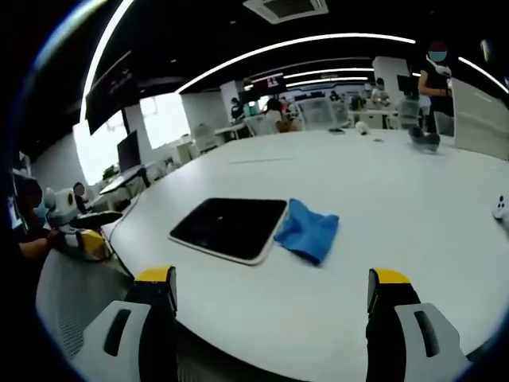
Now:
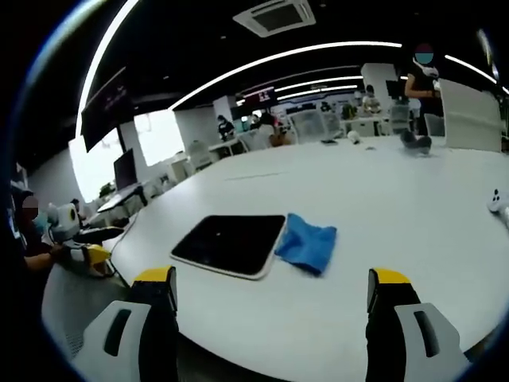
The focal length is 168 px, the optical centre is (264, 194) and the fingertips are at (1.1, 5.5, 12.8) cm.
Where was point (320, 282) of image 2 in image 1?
[320, 271]
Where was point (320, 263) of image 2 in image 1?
[320, 253]
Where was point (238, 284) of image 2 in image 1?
[236, 269]
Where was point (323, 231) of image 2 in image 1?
[325, 219]
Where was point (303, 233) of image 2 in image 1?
[305, 220]
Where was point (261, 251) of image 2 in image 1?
[260, 237]
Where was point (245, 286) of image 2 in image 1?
[243, 272]
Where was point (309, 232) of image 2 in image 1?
[311, 220]
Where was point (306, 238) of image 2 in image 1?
[307, 225]
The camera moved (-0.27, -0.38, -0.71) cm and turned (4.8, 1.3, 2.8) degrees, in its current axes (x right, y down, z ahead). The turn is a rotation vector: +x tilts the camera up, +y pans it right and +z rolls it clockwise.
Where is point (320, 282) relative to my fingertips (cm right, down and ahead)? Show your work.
Match in image 1: (320, 271)
Lens distortion: too large to triangulate
Depth ≈ 18.7 cm
Right of the camera ≈ 7.2 cm
Down from the camera ≈ 11.2 cm
From the fingertips = (right, down, depth) − fingertips = (7.2, 11.2, 18.7) − (1.1, 5.5, 12.8) = (6.1, 5.7, 5.9) cm
Is that point where the fingertips would close? no
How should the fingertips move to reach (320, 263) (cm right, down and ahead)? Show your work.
Match in image 1: (320, 253)
Lens distortion: small
Without the rotation = (320, 253) rotated by (-4.8, -1.3, -2.8) degrees = (321, 266)
Shift in y = 266 − 263 = 3 px, too small to triangulate
Depth ≈ 19.9 cm
Right of the camera ≈ 7.4 cm
Down from the camera ≈ 9.1 cm
From the fingertips = (right, down, depth) − fingertips = (7.4, 9.1, 19.9) − (1.1, 5.5, 12.8) = (6.3, 3.6, 7.1) cm
Is that point where the fingertips would close? no
